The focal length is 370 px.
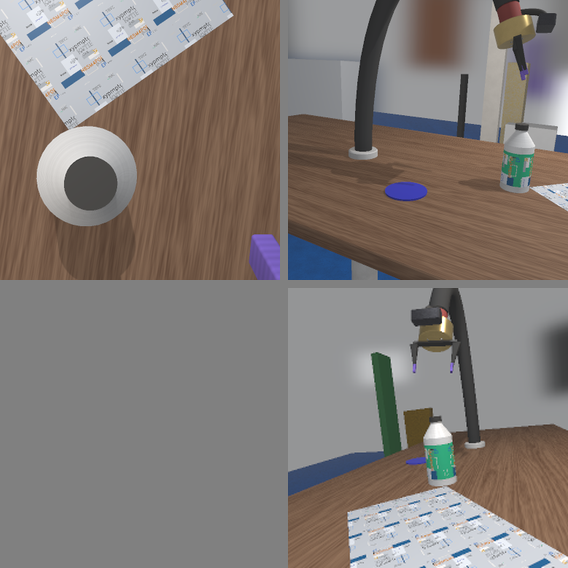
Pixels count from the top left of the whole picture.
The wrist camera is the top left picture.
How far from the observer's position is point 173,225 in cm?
37.6

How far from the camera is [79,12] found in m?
0.361

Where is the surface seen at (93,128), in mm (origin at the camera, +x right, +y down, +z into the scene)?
(-32, -8, 251)

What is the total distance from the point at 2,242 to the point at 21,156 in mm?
85

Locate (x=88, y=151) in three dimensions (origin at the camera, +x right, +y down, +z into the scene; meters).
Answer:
(-0.032, 0.007, 0.228)

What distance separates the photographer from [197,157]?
38.2 centimetres

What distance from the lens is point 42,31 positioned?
35.4 cm

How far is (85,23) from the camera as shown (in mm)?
362

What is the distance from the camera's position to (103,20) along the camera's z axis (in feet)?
1.198

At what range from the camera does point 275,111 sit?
15.65 inches

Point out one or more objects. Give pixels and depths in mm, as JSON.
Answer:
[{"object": "bottle", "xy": [86, 176], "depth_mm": 204}]

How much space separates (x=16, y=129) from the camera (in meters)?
0.349
